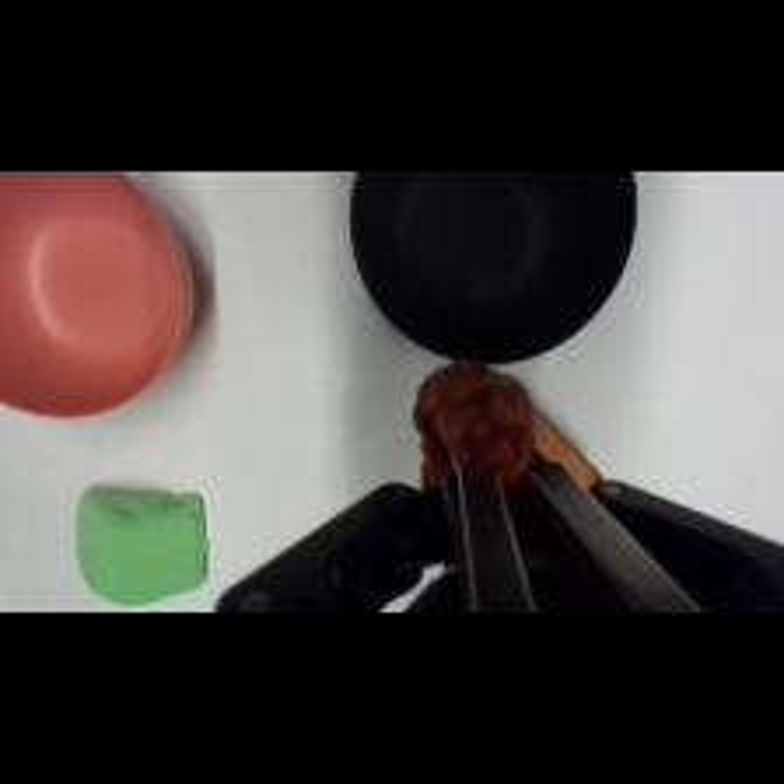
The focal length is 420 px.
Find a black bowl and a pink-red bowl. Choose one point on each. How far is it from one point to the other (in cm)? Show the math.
Black bowl: pixel (495, 260), depth: about 32.6 cm
Pink-red bowl: pixel (78, 288), depth: about 32.3 cm
Offset across the image: about 32.0 cm
Depth offset = 32.6 - 32.3 = 0.3 cm
Distance = sqrt(offset across the image^2 + depth offset^2) = sqrt(32.0^2 + 0.3^2) = 32.0 cm
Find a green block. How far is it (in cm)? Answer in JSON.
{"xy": [141, 544], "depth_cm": 33.2}
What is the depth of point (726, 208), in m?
0.32
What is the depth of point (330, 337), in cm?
33.7
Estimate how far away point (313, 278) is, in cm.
32.8
